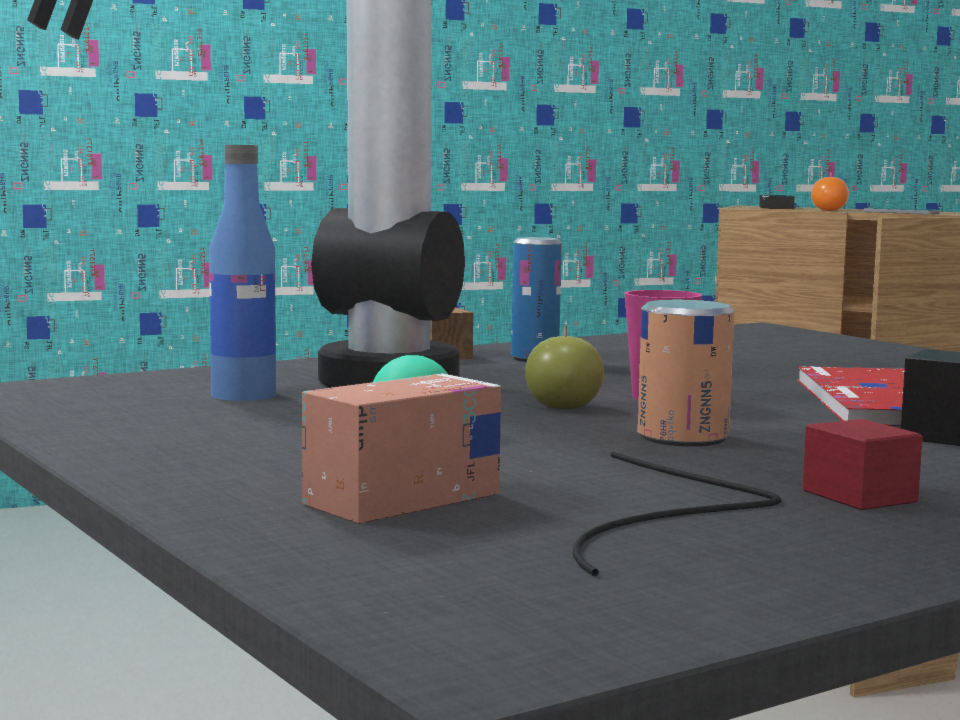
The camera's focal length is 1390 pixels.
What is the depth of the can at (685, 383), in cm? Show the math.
Actual span ≈ 11.5 cm
Edge pixels: (683, 445), (688, 300)
Span in the image = √((688 - 683)² + (445 - 300)²) = 145 px
Distance = focal length × actual span / span in the image = 1390 × 11.5 / 145 = 110.2 cm
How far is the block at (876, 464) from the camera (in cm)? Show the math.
Actual span ≈ 7.6 cm
Edge pixels: (804, 460), (920, 468)
Span in the image = √((920 - 804)² + (468 - 460)²) = 116 px
Distance = focal length × actual span / span in the image = 1390 × 7.6 / 116 = 91.1 cm
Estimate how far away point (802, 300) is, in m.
3.005
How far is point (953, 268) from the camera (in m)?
2.826
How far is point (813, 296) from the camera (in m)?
2.995
